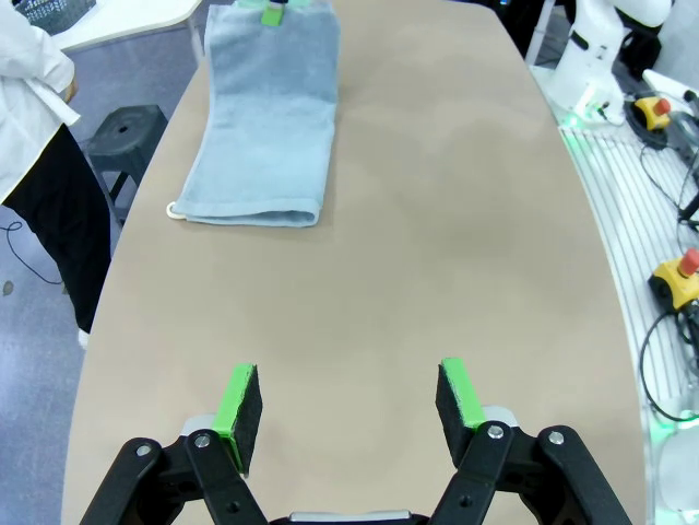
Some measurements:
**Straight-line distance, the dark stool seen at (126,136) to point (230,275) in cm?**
114.8 cm

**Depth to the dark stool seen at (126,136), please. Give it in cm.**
120.3 cm

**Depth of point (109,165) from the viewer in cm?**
121.2 cm

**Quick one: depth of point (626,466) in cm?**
29.8 cm

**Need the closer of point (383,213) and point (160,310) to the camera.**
Point (160,310)

